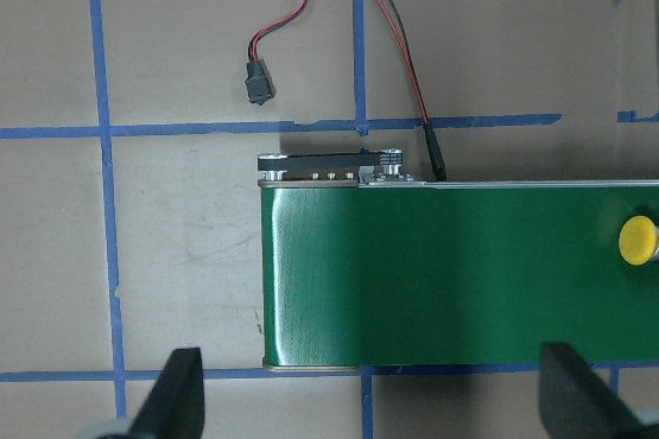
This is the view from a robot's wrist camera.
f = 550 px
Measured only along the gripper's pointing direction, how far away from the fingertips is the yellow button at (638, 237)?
Around 27.5 centimeters.

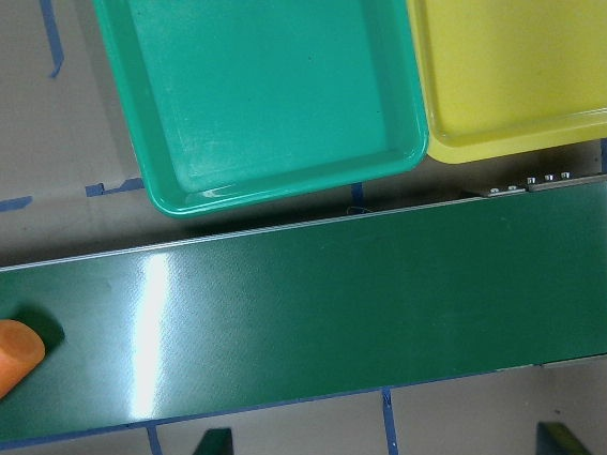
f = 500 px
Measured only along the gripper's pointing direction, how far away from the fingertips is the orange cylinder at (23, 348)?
Around 23.2 centimeters.

